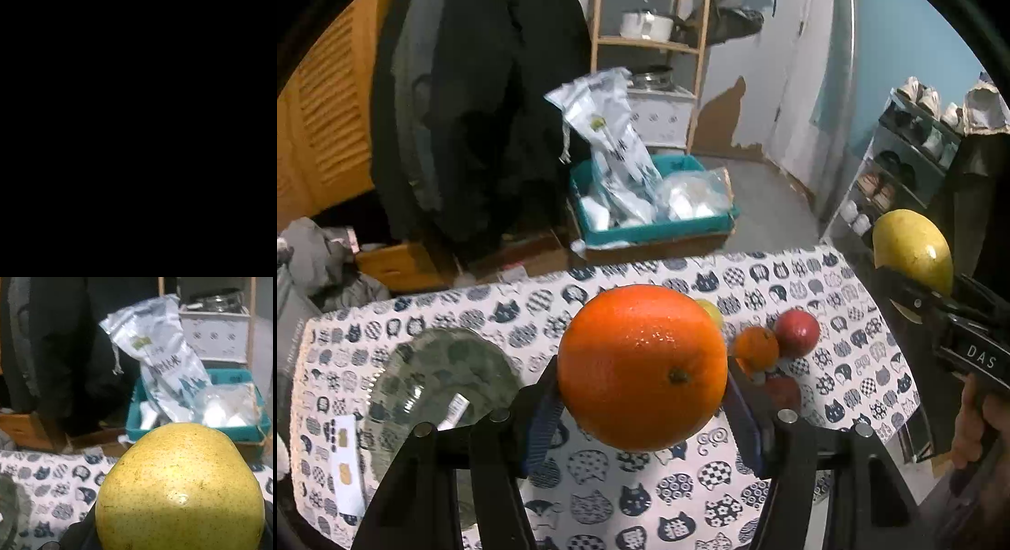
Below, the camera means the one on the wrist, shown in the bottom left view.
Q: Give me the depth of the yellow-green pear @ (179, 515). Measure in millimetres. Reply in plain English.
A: I'd estimate 71 mm.
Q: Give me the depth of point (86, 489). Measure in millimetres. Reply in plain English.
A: I'd estimate 414 mm.
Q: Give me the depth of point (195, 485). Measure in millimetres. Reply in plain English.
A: I'd estimate 75 mm.
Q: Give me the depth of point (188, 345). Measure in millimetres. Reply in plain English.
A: I'd estimate 662 mm.
